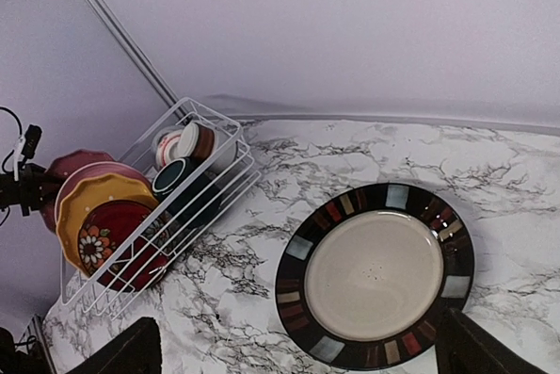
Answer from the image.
If the end effector travels 20 cm straight along where it's pointed, does it stop short of the dark teal mug?
Answer:
yes
How far is the plate located at (373,268) displaced sideways from the gripper fingers in centimetres? Number only. Use signs: + is right.
Answer:
8.6
How far is the plate located at (373,268) from me, looking through this camera in centimetres? Number only.
Answer:
34.3
Give me the side offset to the dark teal mug, measured from the fingertips. Report lengths in centimetres. Number only. Use signs: + is right.
Answer:
-18.2
